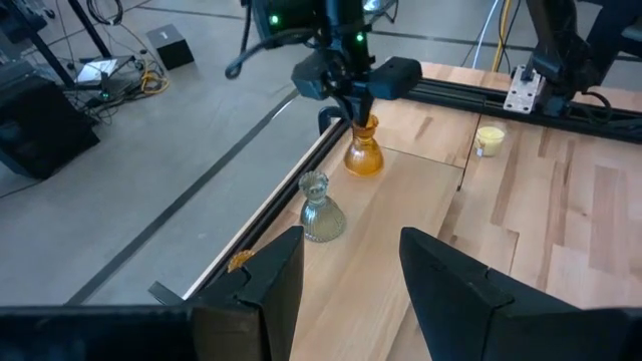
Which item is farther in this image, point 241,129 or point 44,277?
point 241,129

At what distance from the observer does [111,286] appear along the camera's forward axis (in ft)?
4.92

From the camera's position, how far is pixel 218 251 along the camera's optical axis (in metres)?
1.55

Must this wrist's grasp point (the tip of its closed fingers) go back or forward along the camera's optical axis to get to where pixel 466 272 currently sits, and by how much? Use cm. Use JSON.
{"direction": "back", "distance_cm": 3.8}

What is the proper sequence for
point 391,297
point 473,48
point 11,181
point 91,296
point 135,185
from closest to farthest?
point 391,297
point 91,296
point 135,185
point 11,181
point 473,48

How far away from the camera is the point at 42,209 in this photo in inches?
75.91

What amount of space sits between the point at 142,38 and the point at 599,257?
4.05 metres

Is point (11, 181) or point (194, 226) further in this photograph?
point (11, 181)

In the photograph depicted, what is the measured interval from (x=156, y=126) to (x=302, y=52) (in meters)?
1.38

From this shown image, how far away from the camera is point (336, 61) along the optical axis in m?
0.38

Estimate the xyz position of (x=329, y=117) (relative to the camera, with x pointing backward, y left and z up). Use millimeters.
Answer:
(-714, -13, 145)

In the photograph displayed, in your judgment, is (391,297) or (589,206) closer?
(391,297)

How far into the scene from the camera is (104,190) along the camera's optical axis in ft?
6.48

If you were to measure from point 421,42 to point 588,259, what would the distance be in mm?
2677

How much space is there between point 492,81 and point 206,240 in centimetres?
139.9

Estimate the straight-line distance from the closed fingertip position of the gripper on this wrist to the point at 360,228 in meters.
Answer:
0.37

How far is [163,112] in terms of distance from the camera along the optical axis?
98.61 inches

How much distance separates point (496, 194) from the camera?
538 millimetres

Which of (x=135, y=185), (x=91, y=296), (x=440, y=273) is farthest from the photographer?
(x=135, y=185)

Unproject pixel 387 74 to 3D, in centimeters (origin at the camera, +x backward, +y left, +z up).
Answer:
(-37.7, -7.4, 12.7)

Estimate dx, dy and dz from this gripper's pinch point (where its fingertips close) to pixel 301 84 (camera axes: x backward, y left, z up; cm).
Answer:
(-29.1, 3.8, 14.1)

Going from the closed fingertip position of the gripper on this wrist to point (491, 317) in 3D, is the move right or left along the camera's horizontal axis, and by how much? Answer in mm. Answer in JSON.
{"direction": "right", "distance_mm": 20}

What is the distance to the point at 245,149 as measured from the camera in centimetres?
206.3

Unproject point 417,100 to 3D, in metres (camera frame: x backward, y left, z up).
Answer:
(-0.745, -0.216, 0.191)

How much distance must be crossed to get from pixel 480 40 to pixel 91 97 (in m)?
3.15

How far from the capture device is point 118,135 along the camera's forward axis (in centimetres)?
236.2

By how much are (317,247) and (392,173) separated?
17.9cm
